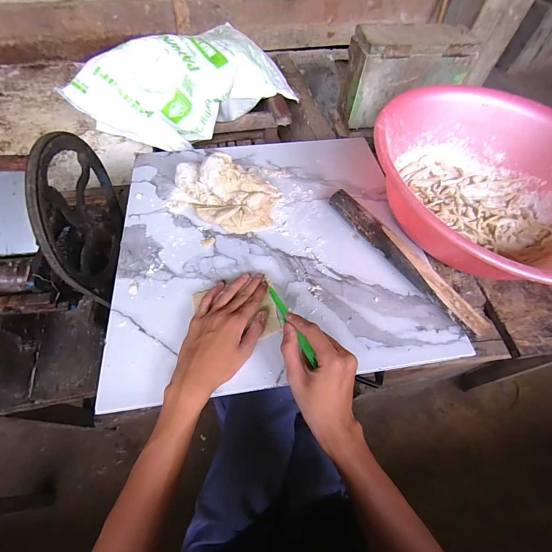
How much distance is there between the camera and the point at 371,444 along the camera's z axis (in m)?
1.118

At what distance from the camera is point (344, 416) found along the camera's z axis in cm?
31.6

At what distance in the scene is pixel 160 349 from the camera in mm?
382

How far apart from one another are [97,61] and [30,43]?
590 millimetres

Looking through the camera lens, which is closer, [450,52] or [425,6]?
[450,52]

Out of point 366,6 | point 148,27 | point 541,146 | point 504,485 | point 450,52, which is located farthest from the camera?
point 366,6

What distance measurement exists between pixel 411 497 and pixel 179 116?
1.561m

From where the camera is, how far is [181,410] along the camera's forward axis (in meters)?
0.312

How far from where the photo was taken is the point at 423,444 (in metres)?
1.099

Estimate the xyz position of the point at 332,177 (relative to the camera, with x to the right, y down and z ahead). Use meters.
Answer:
(0.113, -0.197, 0.574)

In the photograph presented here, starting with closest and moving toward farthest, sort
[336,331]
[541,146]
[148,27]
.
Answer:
1. [336,331]
2. [541,146]
3. [148,27]

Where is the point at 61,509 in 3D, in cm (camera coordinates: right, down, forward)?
(-70.2, 76.4, 94.1)

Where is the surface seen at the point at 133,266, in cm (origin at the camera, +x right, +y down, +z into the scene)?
(-22.3, -1.5, 45.0)

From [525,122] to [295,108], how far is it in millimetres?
796

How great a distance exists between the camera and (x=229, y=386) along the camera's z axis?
359 mm

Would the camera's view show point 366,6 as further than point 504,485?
Yes

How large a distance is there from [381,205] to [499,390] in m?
1.173

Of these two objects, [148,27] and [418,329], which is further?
[148,27]

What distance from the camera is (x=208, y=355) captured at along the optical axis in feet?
1.107

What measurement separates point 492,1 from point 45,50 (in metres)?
1.932

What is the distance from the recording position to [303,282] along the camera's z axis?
0.442m

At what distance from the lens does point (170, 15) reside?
120.0cm

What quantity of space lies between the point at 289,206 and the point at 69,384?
21.54 inches
